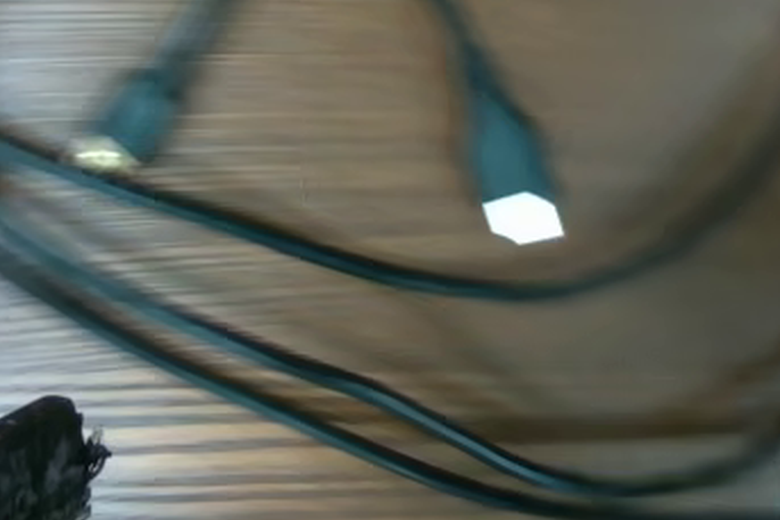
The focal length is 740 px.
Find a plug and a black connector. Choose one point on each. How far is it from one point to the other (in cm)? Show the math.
Plug: pixel (515, 182), depth ≈ 20.3 cm
Black connector: pixel (119, 146), depth ≈ 17.9 cm
Gap across the image ≈ 9.9 cm
Depth gap = 20.3 - 17.9 = 2.4 cm
Distance = √(gap across the image² + depth gap²) = √(9.9² + 2.4²) = 10.2 cm
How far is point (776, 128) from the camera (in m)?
0.22
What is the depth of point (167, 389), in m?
0.20
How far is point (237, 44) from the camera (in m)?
0.19
